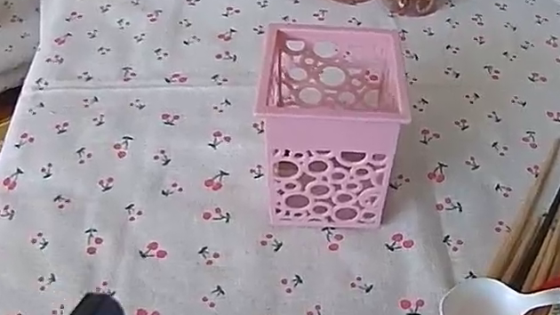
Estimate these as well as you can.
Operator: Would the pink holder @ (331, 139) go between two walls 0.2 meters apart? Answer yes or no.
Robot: yes
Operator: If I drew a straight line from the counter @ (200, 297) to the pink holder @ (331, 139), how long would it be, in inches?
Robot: 4.7 inches
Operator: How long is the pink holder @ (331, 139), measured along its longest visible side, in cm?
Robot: 12.0 centimeters
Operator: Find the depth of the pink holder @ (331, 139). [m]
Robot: 0.279 meters
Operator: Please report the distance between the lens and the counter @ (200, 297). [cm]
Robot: 29.6 centimeters
